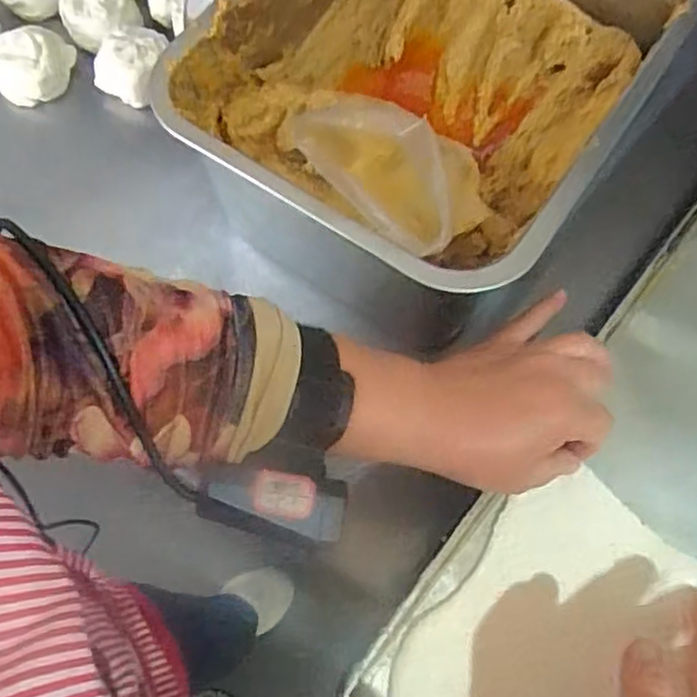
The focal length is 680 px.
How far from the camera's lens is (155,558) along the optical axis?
3.819 ft

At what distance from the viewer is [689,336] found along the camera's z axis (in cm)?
45.5

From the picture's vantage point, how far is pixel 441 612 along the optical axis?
0.385 metres

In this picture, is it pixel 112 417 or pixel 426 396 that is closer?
pixel 112 417

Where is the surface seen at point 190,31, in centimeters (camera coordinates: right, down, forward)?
(-10.1, -20.3, 43.3)

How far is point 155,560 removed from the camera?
116.2 cm

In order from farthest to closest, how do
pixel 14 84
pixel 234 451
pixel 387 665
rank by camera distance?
pixel 14 84 → pixel 387 665 → pixel 234 451

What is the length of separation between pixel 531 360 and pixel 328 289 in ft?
0.653

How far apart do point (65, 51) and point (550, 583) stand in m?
0.581

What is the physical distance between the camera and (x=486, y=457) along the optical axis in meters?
0.357

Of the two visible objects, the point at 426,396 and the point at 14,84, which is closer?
the point at 426,396

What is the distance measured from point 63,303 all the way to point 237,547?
0.970 meters

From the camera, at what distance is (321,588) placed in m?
1.152

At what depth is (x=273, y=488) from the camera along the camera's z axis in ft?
1.050

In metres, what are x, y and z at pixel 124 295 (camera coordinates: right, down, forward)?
(-0.098, -0.023, 0.294)

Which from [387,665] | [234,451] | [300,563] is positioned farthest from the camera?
[300,563]

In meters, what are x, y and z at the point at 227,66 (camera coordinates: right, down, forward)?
(-0.084, -0.194, 0.465)

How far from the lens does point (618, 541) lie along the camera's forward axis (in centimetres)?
40.4

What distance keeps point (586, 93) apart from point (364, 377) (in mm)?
319

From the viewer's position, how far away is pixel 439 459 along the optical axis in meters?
0.356

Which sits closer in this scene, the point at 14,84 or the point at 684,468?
the point at 684,468

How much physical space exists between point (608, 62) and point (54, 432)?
45.9cm

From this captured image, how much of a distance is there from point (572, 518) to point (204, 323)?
249 millimetres
